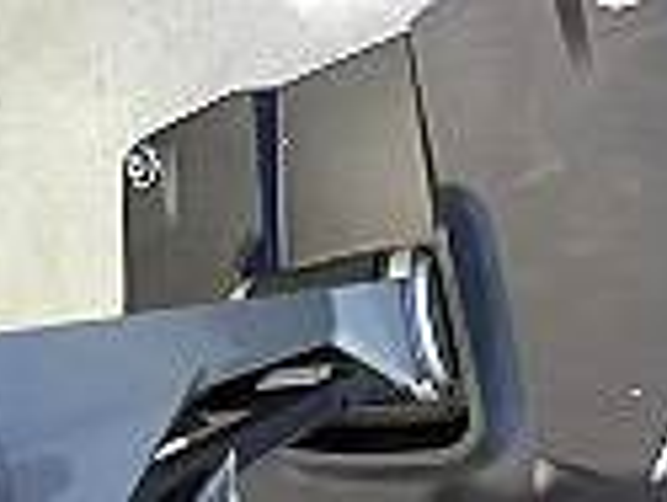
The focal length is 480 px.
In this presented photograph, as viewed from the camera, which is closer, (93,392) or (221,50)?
(93,392)

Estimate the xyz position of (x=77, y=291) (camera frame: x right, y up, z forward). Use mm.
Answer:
(-581, -91, 1076)

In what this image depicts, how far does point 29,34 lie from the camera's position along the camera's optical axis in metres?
1.17

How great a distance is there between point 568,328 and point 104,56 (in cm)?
107.4

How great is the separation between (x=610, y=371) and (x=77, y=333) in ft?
1.14

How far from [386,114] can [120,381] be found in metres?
0.42

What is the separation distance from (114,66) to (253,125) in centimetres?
66.0

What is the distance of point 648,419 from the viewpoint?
33.4 cm

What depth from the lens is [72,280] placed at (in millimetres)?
1083

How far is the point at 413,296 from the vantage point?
0.34 metres

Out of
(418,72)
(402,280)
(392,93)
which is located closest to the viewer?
(402,280)

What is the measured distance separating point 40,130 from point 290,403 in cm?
118.0

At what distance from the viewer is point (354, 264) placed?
368 millimetres

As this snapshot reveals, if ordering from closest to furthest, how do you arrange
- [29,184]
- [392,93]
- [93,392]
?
[93,392] → [392,93] → [29,184]

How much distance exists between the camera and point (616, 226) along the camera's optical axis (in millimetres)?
363

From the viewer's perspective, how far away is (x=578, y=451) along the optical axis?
34.7cm

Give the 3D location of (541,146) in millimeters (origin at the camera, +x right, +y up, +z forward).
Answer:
(167, 84, 393)

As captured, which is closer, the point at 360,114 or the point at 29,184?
the point at 360,114

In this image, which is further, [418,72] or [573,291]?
[418,72]

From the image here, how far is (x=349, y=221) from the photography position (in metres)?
0.51

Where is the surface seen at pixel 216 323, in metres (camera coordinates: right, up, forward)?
(-0.047, -0.029, 0.193)

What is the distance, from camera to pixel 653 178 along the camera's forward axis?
358mm

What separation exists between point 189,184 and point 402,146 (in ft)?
0.86
